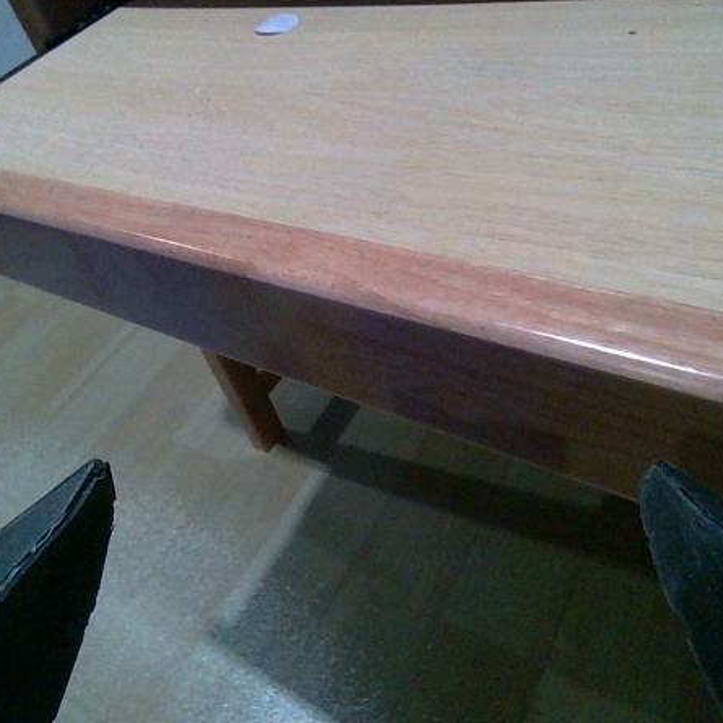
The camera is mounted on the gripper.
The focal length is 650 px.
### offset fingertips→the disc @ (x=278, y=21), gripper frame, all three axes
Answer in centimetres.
left: 3.1 cm / up: 4.5 cm / forward: 30.9 cm

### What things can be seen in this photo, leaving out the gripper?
a wooden table, a small white disc, the floor

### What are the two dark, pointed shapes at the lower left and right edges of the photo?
the gripper's fingers

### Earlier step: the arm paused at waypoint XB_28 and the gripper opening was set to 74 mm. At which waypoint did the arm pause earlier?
The arm paused at waypoint XB_28.

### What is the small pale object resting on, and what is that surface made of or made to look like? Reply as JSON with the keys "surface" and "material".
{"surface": "table", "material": "wood"}

